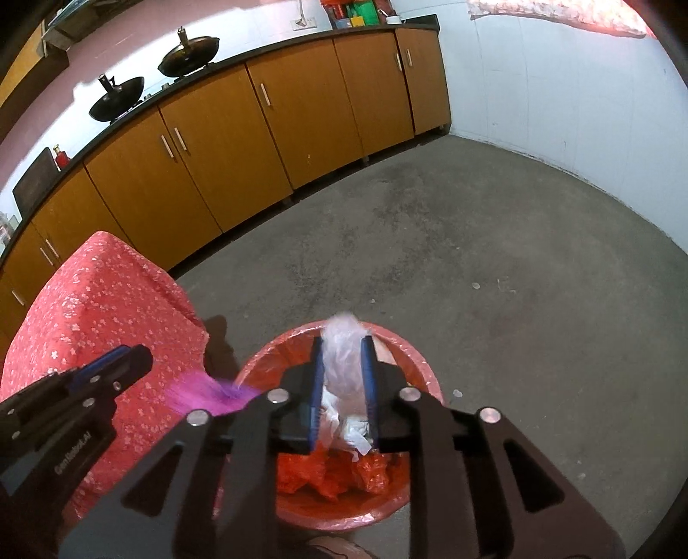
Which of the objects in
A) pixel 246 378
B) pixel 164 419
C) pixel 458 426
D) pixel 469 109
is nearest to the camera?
pixel 458 426

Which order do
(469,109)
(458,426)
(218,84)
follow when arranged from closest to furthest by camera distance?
(458,426) → (218,84) → (469,109)

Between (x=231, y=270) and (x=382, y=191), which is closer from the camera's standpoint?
(x=231, y=270)

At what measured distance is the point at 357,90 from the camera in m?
1.039

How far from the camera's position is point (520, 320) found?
559 mm

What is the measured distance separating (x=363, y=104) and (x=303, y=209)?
62.3 centimetres

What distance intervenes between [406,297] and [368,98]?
3.377 ft

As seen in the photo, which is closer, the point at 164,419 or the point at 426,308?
the point at 164,419

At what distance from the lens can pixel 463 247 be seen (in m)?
0.781

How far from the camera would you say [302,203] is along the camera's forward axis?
1230 mm

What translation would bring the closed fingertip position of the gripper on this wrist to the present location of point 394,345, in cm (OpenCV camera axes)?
(6.5, 4.5, 19.5)

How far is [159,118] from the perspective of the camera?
680 mm

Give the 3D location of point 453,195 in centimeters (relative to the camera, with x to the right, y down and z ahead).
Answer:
(45.9, -35.0, 98.1)

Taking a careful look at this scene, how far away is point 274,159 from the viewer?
1053mm

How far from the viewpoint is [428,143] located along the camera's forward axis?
142.5 cm

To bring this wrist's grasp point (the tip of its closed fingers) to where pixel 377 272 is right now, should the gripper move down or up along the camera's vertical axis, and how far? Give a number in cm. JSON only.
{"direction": "up", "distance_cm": 6.2}

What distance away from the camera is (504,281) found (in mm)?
649

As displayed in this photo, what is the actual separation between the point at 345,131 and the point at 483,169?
27.88 inches

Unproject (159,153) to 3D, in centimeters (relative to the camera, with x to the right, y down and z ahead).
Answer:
(-71.4, -49.7, 75.7)

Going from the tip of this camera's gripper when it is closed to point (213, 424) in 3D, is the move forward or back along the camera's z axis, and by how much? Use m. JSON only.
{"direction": "back", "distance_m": 0.063}

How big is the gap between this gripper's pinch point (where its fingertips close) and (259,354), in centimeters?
27.0

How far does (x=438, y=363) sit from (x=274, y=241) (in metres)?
0.801

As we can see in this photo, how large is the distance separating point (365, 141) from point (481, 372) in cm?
119.3

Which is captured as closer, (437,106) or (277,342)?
(277,342)

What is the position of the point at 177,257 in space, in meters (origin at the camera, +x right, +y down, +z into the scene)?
(-0.753, -0.107, 1.035)

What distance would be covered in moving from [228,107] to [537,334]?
1.281m

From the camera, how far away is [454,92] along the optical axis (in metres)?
1.236
